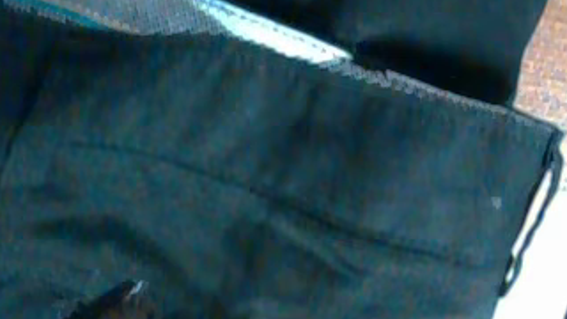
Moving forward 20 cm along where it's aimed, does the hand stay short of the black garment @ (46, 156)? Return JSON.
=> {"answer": false}
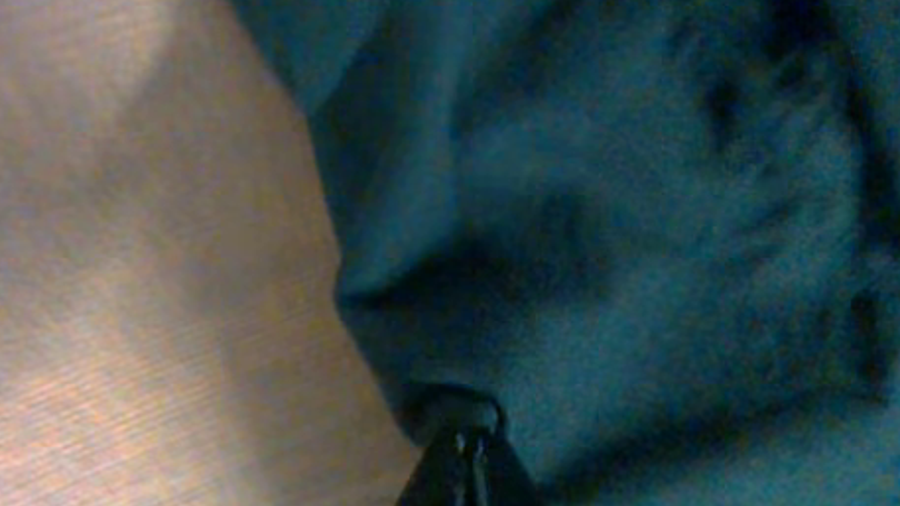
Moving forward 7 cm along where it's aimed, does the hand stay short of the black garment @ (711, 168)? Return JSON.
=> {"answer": true}
